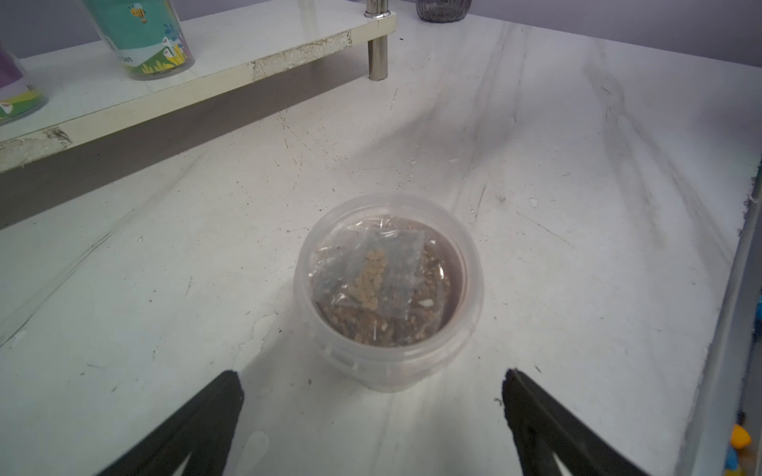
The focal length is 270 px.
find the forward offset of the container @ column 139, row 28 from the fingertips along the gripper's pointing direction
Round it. 0.18 m
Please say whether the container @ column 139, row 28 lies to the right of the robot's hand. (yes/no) no
